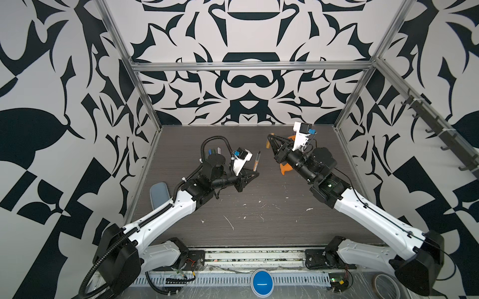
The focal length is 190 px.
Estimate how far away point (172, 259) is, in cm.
61.9
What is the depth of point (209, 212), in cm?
88.2
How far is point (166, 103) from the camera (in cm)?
115.7
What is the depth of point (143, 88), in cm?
106.8
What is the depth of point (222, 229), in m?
0.834
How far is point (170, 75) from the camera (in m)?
1.022
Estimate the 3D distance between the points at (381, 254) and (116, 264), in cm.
65.0
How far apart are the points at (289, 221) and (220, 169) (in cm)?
47.2
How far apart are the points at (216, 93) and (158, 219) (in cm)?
82.4
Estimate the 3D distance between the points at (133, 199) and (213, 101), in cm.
69.1
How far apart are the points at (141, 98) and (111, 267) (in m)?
0.929
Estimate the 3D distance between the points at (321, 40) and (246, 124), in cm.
62.7
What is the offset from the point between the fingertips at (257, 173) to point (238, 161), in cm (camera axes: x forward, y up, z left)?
-8.7, 5.5, 7.1
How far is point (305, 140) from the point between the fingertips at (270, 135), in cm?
12.7
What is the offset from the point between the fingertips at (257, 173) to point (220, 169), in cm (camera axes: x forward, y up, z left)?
-13.8, 3.3, 12.6
